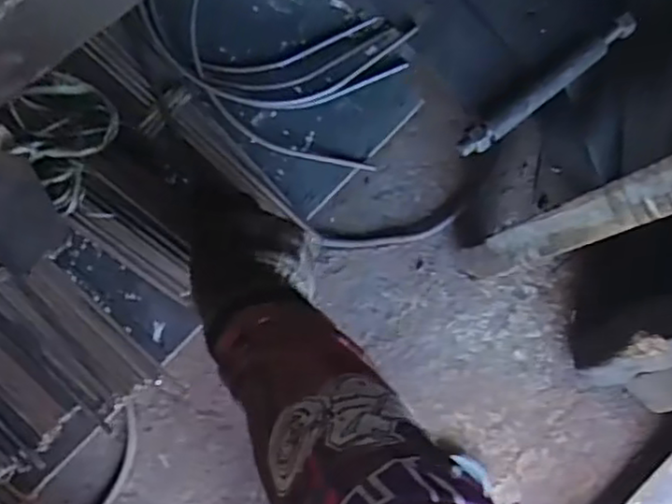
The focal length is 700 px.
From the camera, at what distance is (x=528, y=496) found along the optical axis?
1002 millimetres

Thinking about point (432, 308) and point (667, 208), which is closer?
point (667, 208)

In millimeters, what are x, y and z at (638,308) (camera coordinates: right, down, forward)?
(429, 80, 959)

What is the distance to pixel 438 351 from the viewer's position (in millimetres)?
1023

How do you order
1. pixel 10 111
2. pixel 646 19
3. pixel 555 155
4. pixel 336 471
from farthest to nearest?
1. pixel 555 155
2. pixel 646 19
3. pixel 10 111
4. pixel 336 471

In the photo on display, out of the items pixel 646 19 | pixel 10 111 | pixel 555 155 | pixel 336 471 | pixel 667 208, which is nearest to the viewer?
pixel 336 471

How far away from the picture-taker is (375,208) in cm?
103.3

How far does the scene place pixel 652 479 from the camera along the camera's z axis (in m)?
0.979

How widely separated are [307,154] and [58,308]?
0.261 metres

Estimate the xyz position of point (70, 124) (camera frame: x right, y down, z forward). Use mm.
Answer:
(-234, -112, 634)

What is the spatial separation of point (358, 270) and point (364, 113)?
0.404 meters

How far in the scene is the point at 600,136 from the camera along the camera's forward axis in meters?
0.866

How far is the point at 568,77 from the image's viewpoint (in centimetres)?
62.0

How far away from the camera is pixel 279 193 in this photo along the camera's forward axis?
643 millimetres

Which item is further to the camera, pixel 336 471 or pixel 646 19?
pixel 646 19

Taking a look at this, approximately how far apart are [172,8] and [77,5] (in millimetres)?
431

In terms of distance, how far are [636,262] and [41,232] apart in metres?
0.774

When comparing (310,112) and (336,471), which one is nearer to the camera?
(336,471)

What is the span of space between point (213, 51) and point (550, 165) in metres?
0.558

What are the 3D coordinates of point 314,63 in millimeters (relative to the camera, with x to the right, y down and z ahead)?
(-20, -176, 651)

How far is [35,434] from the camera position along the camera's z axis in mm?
600

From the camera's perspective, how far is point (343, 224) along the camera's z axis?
1.034m

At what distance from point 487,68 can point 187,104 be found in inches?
10.86
